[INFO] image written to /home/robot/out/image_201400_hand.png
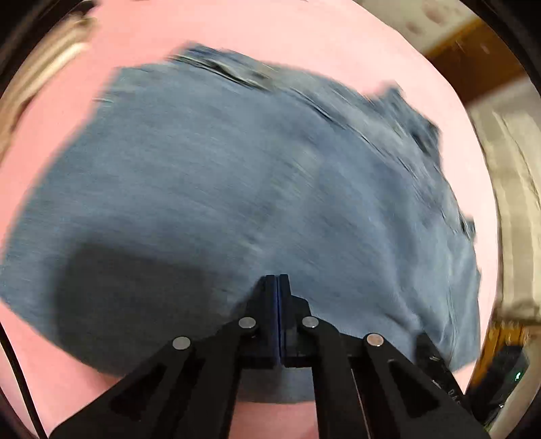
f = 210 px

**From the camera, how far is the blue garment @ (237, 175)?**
11.8 centimeters

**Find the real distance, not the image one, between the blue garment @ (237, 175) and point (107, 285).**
9.6 centimeters

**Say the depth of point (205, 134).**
11.9 centimeters

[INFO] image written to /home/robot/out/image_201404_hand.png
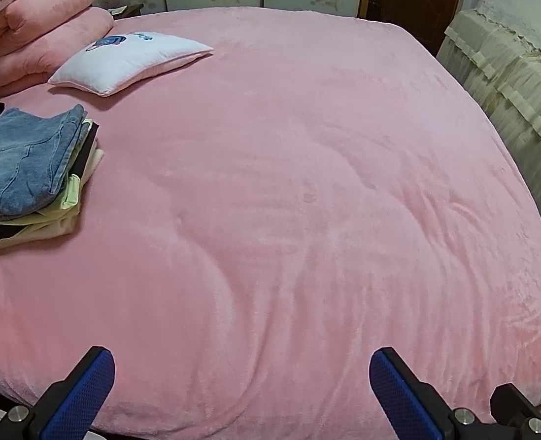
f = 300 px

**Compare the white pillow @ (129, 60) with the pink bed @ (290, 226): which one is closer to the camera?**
the pink bed

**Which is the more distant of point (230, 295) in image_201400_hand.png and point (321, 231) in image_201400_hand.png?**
point (321, 231) in image_201400_hand.png

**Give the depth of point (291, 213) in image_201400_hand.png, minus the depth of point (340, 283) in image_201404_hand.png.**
-30.5 centimeters

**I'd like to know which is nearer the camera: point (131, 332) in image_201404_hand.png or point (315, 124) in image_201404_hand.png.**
point (131, 332) in image_201404_hand.png

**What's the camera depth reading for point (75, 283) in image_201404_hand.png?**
39.8 centimeters

